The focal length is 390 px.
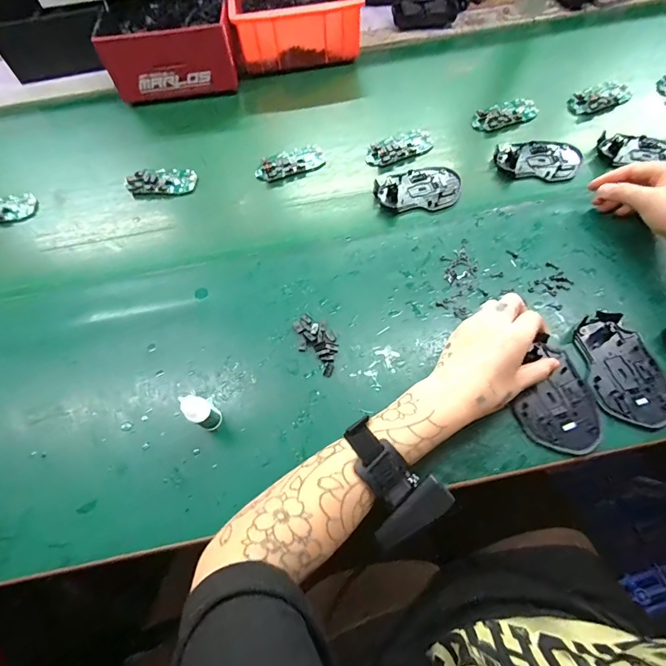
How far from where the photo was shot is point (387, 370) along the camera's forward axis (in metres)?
0.404

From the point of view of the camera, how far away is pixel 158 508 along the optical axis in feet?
1.169

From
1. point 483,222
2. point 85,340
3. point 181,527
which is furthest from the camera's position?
point 483,222

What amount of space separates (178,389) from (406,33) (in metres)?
0.703

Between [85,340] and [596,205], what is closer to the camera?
[85,340]

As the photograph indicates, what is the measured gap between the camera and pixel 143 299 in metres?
0.457

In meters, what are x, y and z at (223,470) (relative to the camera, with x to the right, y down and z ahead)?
(-0.104, 0.130, 0.369)

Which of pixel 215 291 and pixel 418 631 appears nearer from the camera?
pixel 418 631

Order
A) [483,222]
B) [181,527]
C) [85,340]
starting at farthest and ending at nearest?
[483,222] → [85,340] → [181,527]

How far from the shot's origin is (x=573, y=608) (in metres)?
0.378

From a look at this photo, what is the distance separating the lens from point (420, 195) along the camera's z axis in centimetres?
51.2

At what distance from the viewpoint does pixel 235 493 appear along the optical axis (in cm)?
36.0

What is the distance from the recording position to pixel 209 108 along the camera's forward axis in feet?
2.050

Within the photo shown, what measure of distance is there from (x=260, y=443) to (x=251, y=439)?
0.010 metres

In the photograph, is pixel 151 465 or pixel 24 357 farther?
pixel 24 357

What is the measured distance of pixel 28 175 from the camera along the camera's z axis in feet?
1.862

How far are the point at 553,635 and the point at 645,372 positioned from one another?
25.7 centimetres

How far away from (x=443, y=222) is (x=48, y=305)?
1.594 ft

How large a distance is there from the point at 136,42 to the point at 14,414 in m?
0.529

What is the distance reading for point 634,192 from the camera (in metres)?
0.430

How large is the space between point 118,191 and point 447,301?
1.565 ft

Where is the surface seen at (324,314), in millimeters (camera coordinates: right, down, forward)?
(-10, -21, 433)

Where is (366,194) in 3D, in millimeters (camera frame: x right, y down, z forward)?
(44, -185, 521)
